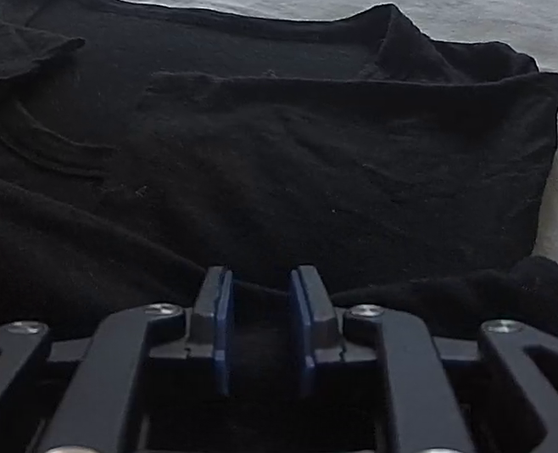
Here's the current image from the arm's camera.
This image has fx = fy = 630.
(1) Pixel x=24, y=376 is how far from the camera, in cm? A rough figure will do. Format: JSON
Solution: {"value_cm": 7}
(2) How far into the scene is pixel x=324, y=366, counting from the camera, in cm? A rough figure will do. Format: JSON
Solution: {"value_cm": 9}
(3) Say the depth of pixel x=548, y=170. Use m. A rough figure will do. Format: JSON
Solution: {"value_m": 0.20}
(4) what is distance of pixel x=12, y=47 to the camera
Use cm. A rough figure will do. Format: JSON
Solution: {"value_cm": 27}
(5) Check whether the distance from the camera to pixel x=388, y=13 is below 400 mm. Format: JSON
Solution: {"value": true}
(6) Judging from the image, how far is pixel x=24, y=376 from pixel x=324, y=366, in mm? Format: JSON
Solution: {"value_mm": 42}
